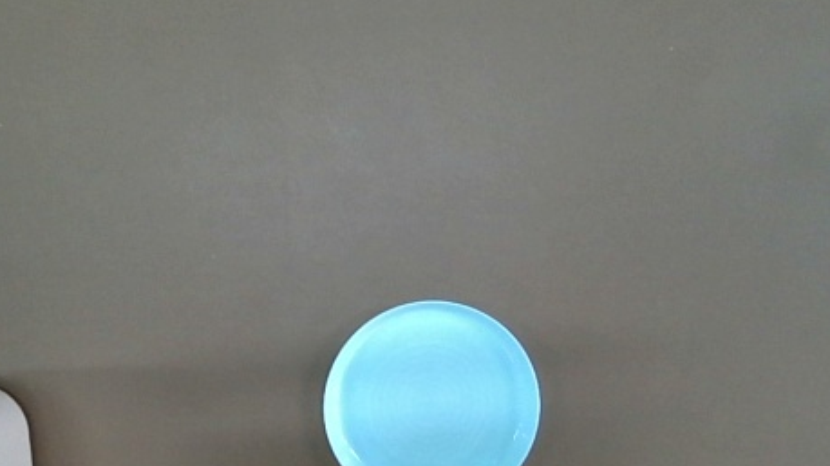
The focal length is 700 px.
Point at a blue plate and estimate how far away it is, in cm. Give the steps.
Location: (433, 387)
Edges: (324, 407), (539, 407)
Size in pixels = 539 - 324 = 215 px
Actual size ~ 18.4 cm
Distance = focal length * actual size / size in pixels = 700 * 18.4 / 215 = 59.9 cm
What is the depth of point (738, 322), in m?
0.61
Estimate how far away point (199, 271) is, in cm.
60.3
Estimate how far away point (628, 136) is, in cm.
59.4
